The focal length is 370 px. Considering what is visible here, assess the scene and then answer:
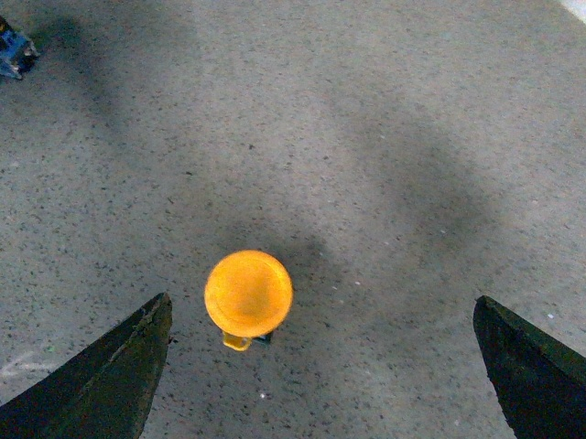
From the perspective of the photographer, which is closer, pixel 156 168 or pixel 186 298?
pixel 186 298

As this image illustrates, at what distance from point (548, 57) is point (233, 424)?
0.40 m

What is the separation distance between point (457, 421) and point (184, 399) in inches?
5.90

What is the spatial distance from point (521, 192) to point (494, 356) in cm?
22.2

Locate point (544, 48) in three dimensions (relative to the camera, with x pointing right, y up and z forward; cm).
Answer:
(23.6, 16.6, 33.9)

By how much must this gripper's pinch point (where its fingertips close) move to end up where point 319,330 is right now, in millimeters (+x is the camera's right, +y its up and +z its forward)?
(7, -41, 115)

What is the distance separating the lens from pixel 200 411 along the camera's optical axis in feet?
0.64

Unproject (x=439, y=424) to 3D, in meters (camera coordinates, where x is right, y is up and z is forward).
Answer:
(0.080, -0.110, 0.198)

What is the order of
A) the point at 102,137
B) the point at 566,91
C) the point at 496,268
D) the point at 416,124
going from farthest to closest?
the point at 566,91, the point at 416,124, the point at 102,137, the point at 496,268

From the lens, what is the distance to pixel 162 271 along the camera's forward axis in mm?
226

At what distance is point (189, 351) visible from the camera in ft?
0.68

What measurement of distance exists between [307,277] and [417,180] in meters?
0.11

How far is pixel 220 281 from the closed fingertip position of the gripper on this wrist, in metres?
0.06

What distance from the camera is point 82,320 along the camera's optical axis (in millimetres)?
209

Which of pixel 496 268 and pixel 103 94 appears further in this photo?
pixel 103 94

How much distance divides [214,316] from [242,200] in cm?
11.7

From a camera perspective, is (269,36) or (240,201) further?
(269,36)

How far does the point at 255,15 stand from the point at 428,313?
0.29 metres

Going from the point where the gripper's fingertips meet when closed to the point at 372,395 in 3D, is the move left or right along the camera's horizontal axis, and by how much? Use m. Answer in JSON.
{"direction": "right", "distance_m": 0.036}

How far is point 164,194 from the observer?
0.816 feet

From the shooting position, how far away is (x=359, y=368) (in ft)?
0.68

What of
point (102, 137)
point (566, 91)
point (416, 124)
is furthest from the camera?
point (566, 91)

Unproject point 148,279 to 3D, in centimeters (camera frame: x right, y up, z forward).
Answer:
(-8.8, -3.4, 22.3)

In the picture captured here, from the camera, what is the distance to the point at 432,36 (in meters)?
0.34

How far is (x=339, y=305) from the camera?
223 millimetres

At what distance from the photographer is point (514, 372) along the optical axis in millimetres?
83

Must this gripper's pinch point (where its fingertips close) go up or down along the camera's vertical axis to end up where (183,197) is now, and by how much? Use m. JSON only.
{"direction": "up", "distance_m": 0.041}
